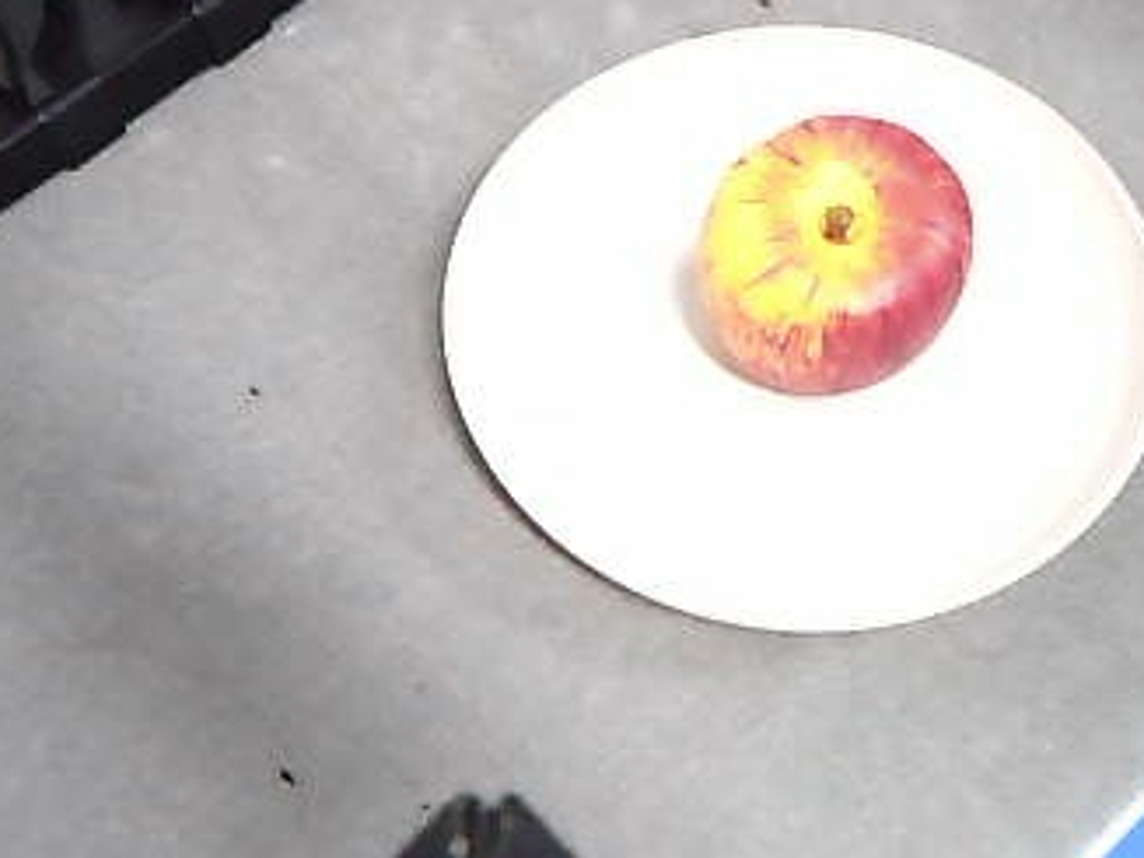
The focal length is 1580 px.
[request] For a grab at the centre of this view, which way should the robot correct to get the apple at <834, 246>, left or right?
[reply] right
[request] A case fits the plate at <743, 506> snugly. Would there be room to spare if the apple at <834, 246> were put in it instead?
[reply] yes
